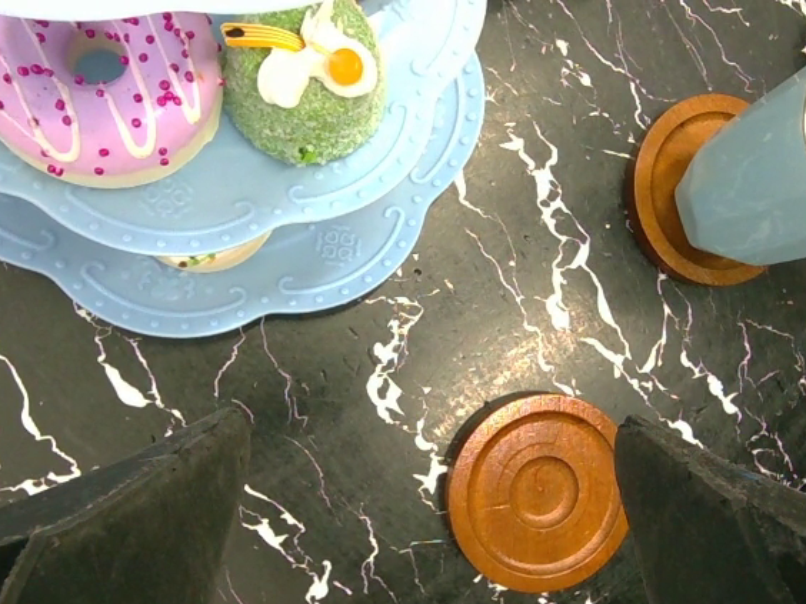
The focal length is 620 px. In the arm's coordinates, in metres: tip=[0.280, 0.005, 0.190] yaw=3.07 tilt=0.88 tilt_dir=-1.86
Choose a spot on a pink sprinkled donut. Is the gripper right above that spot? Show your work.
Pink sprinkled donut: at (110, 134)
Going straight down, the gripper lands at: (349, 373)
Offset right in the picture: about -0.080 m
Offset up in the picture: about 0.075 m
Picture right, in the arm's axes = (cos(yaw), sin(yaw)) = (cos(3.07), sin(3.07)) = (-0.997, 0.072)
Picture up, in the arm's axes = (-sin(yaw), cos(yaw)) = (-0.072, -0.997)
Move = offset right * picture right + offset up * picture up = -0.080 * (-0.997, 0.072) + 0.075 * (-0.072, -0.997) = (0.074, -0.081) m
New position = tip + move = (0.280, 0.005) + (0.074, -0.081) = (0.354, -0.076) m
Length of the move = sqrt(0.074^2 + (-0.081)^2) = 0.110 m
Lined up (within 0.02 m)? 0.110 >= 0.02, so no
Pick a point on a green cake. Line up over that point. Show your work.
Green cake: at (309, 134)
Going straight down, the gripper lands at: (349, 373)
Offset right in the picture: about -0.025 m
Offset up in the picture: about 0.084 m
Picture right, in the arm's axes = (cos(yaw), sin(yaw)) = (cos(3.07), sin(3.07)) = (-0.997, 0.072)
Picture up, in the arm's axes = (-sin(yaw), cos(yaw)) = (-0.072, -0.997)
Move = offset right * picture right + offset up * picture up = -0.025 * (-0.997, 0.072) + 0.084 * (-0.072, -0.997) = (0.019, -0.086) m
New position = tip + move = (0.280, 0.005) + (0.019, -0.086) = (0.299, -0.081) m
Length of the move = sqrt(0.019^2 + (-0.086)^2) = 0.088 m
Lined up to begin with (within 0.02 m)? 0.088 >= 0.02, so no
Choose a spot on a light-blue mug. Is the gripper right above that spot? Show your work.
Light-blue mug: at (780, 192)
Going straight down, the gripper lands at: (349, 373)
Offset right in the picture: about 0.172 m
Offset up in the picture: about 0.081 m
Picture right, in the arm's axes = (cos(yaw), sin(yaw)) = (cos(3.07), sin(3.07)) = (-0.997, 0.072)
Picture up, in the arm's axes = (-sin(yaw), cos(yaw)) = (-0.072, -0.997)
Move = offset right * picture right + offset up * picture up = 0.172 * (-0.997, 0.072) + 0.081 * (-0.072, -0.997) = (-0.177, -0.068) m
New position = tip + move = (0.280, 0.005) + (-0.177, -0.068) = (0.103, -0.063) m
Length of the move = sqrt((-0.177)^2 + (-0.068)^2) = 0.190 m
Lined up (within 0.02 m)? 0.190 >= 0.02, so no
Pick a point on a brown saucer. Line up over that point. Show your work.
Brown saucer: at (536, 507)
Going straight down, the gripper lands at: (349, 373)
Offset right in the picture: about 0.102 m
Offset up in the picture: about -0.075 m
Picture right, in the arm's axes = (cos(yaw), sin(yaw)) = (cos(3.07), sin(3.07)) = (-0.997, 0.072)
Picture up, in the arm's axes = (-sin(yaw), cos(yaw)) = (-0.072, -0.997)
Move = offset right * picture right + offset up * picture up = 0.102 * (-0.997, 0.072) + (-0.075) * (-0.072, -0.997) = (-0.096, 0.082) m
New position = tip + move = (0.280, 0.005) + (-0.096, 0.082) = (0.184, 0.087) m
Length of the move = sqrt((-0.096)^2 + 0.082^2) = 0.126 m
Lined up to begin with (within 0.02 m)? 0.126 >= 0.02, so no
